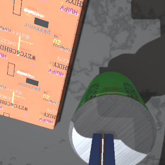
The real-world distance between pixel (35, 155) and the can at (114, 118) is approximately 22.1 centimetres.
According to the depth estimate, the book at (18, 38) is 20.1 centimetres from the camera.
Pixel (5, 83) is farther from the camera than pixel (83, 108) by 10.6 centimetres.
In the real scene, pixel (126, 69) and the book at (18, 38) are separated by 14.3 centimetres, point to point.
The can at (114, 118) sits 11.0 centimetres from the camera.
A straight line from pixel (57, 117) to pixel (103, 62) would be 11.0 centimetres long.
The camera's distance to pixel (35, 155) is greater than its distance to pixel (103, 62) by 6.1 centimetres.
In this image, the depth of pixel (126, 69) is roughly 20.6 centimetres.
